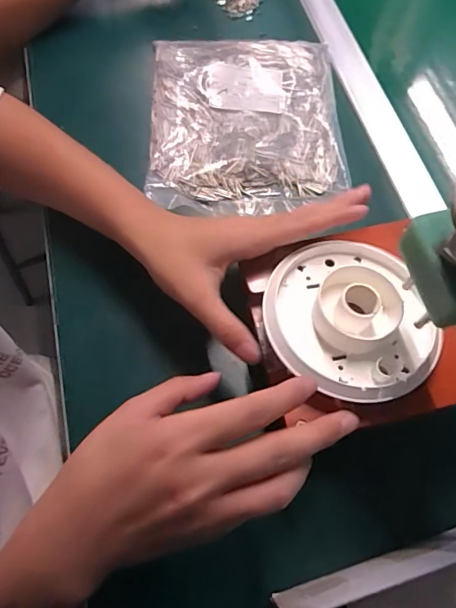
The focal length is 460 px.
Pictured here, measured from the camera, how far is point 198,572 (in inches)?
12.59

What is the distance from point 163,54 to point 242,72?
0.095 metres

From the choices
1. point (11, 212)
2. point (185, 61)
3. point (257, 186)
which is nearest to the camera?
point (257, 186)

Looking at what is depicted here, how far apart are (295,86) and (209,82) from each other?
0.316ft

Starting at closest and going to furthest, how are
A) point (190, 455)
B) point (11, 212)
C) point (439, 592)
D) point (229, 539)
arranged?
point (190, 455)
point (439, 592)
point (229, 539)
point (11, 212)

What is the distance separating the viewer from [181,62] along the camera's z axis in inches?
20.23

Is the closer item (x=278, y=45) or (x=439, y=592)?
(x=439, y=592)

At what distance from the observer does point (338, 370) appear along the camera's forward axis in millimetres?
309

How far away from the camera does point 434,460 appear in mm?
346

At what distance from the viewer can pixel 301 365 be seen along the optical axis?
29.8cm

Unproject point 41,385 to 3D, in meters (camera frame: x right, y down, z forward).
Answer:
(-0.180, 0.078, 0.439)

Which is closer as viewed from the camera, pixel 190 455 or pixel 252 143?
pixel 190 455

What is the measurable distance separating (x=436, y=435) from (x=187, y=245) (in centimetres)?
24.0

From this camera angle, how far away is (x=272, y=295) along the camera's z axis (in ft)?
1.079

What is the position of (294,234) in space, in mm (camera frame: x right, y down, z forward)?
(49, -51, 334)

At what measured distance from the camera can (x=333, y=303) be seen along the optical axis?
320 millimetres

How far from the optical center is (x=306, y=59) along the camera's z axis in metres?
0.526

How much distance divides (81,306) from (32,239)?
113.5 centimetres

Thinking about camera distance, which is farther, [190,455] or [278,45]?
[278,45]

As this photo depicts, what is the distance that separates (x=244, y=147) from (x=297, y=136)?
60 millimetres

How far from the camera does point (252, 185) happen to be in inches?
18.10

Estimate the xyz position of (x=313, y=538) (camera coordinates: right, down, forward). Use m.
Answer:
(0.061, 0.167, 0.325)

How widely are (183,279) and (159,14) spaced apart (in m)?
0.433
